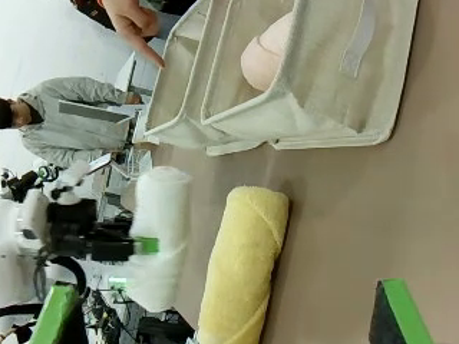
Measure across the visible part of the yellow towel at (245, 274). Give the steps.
Physical span ≈ 7.7 cm
Edges: (208, 266), (268, 280)
Span in the image = √((268 − 208)² + (280 − 266)²) = 62 px
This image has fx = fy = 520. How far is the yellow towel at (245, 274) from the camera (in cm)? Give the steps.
Distance from the camera = focal length × physical span ÷ span in the image = 520 × 7.7 ÷ 62 = 64.6 cm
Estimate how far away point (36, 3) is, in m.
4.603
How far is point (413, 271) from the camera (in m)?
0.410
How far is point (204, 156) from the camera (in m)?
1.047
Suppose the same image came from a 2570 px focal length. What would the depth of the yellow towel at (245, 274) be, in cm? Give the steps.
Distance from the camera = focal length × physical span ÷ span in the image = 2570 × 7.7 ÷ 62 = 319.2 cm
